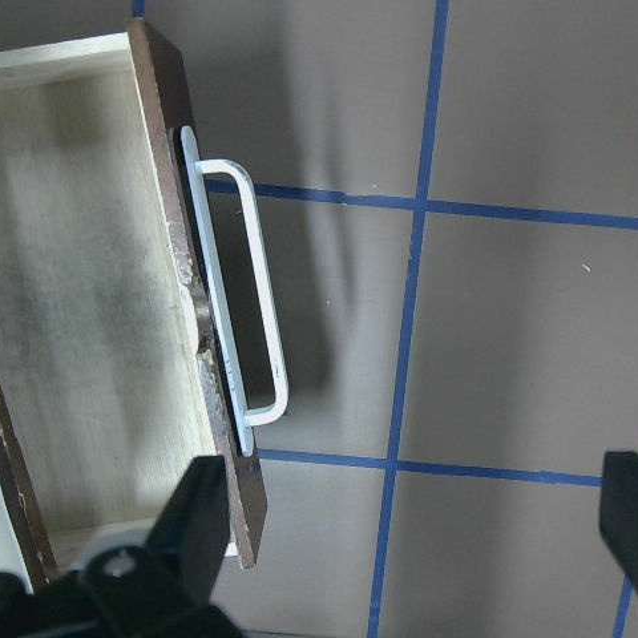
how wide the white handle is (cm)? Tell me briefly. 3.5 centimeters
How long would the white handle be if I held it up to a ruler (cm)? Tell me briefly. Roughly 16.2 centimeters at its longest.
